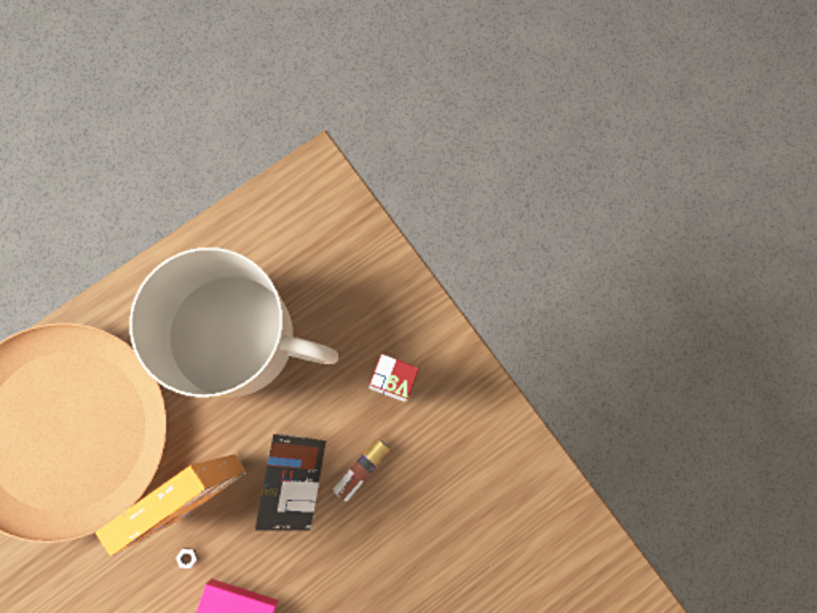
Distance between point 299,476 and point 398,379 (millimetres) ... 114
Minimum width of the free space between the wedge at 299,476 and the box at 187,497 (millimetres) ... 19
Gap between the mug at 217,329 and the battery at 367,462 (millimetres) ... 68
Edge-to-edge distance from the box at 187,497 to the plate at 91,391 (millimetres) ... 13
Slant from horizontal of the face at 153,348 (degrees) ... 89
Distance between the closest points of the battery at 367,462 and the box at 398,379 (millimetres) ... 33
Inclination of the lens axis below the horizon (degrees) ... 81
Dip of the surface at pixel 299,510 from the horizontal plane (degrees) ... 46
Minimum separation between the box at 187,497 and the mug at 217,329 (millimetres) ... 40
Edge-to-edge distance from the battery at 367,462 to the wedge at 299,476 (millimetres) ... 12
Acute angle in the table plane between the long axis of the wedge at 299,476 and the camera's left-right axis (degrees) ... 81
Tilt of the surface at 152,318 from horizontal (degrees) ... 89
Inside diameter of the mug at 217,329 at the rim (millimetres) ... 96
